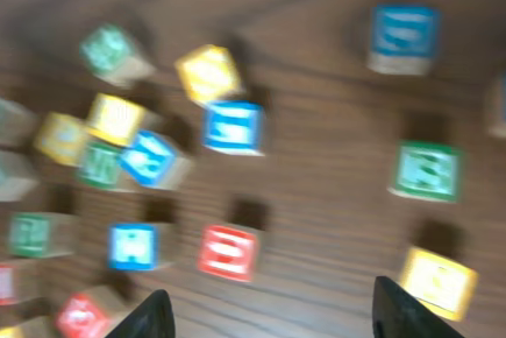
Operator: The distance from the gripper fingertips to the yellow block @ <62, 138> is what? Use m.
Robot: 0.238 metres away.
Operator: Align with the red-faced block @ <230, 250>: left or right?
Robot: Left, no doubt.
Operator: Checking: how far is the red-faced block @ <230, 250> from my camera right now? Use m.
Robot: Its depth is about 0.237 metres.
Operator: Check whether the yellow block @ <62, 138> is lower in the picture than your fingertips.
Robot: No.
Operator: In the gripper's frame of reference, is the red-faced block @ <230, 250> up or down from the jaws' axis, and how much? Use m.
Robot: Move the gripper 0.068 metres down.
